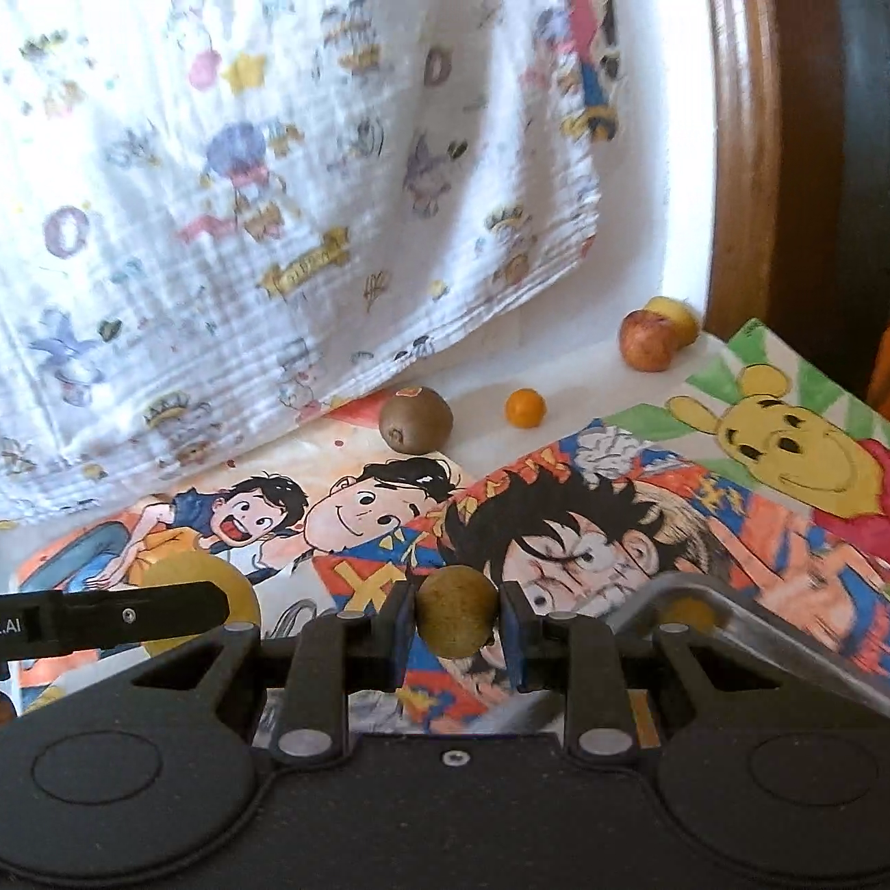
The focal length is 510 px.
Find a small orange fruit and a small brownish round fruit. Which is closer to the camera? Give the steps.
Small orange fruit: pixel (524, 408), depth: about 41.9 cm
Small brownish round fruit: pixel (456, 610), depth: about 13.0 cm
Compare the depths: 13.0 < 41.9
Closer to the camera: small brownish round fruit
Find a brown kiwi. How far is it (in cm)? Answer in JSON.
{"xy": [415, 420], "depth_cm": 38.7}
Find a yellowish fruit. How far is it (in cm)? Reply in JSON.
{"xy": [678, 317], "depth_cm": 49.8}
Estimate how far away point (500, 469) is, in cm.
37.9
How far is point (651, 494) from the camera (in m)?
0.347
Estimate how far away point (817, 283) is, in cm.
50.5
